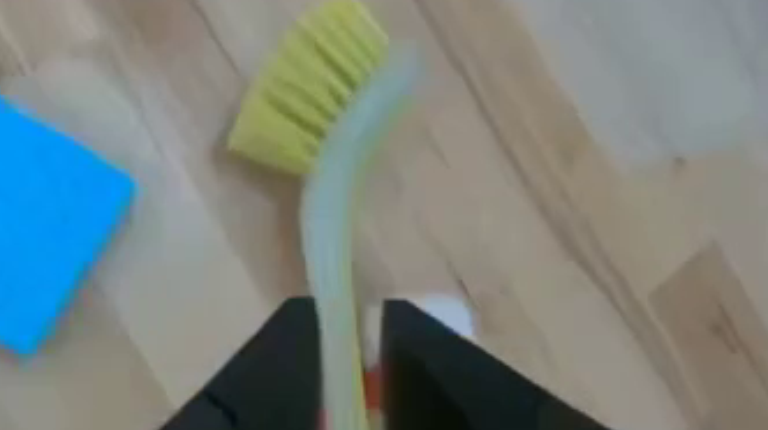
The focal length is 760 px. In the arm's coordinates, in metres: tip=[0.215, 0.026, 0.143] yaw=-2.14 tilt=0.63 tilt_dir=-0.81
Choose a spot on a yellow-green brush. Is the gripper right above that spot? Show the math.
Yellow-green brush: at (325, 220)
Spot straight below the gripper: (226, 365)
Gap right in the image: about 0.035 m
Gap up in the image: about 0.052 m
Image right, in the arm's axes = (cos(yaw), sin(yaw)) = (cos(-2.14), sin(-2.14)) = (-0.539, -0.842)
Image up, in the arm's axes = (-sin(yaw), cos(yaw)) = (0.842, -0.539)
Move = gap right * image right + gap up * image up = 0.035 * (-0.539, -0.842) + 0.052 * (0.842, -0.539) = (0.025, -0.057) m
Goal = tip + move = (0.215, 0.026) + (0.025, -0.057) = (0.240, -0.031) m
Length of the move = sqrt(0.025^2 + (-0.057)^2) = 0.062 m
Lined up (within 0.02 m)? 0.062 >= 0.02, so no
